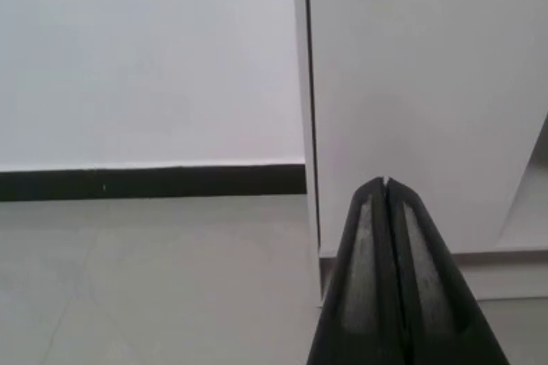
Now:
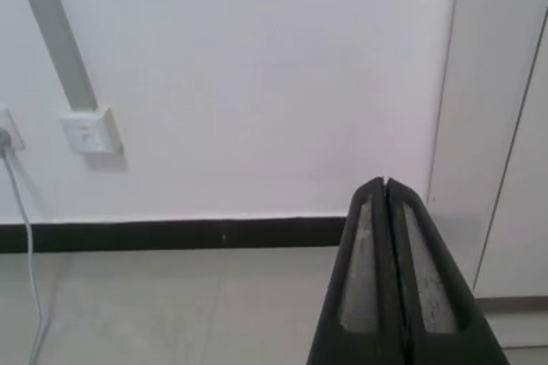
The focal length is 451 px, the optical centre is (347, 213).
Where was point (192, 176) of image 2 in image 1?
[48, 124]
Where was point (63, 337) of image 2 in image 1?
out of view
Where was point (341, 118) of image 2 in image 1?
[195, 59]
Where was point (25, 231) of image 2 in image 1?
out of view
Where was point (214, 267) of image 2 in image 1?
[88, 218]
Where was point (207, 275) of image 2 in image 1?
[78, 227]
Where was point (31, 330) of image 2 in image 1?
out of view
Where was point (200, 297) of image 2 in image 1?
[67, 250]
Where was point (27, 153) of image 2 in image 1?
out of view
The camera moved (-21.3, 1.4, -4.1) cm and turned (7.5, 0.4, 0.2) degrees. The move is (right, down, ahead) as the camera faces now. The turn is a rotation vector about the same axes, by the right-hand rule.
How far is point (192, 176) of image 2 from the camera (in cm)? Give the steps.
Same point in image 1: (48, 124)
Lens distortion: small
Without the rotation = (48, 124) rotated by (-7.5, -0.4, -0.2) degrees = (48, 185)
Shift in x = 48 − 192 = -144 px
Pixels from centre = 48 − 347 = -299 px
Depth = (focal length × move right − pixels from centre × move ahead) / shift = (451 × (-21.3) − (-299) × (-4.1)) / (-144) = (-9606.3 − 1225.9) / (-144) = -10832.2 / (-144) = 75.2 cm
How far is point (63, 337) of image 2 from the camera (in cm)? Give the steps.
Same point in image 1: out of view, so can't triangulate
Depth ≈ 69.2 cm
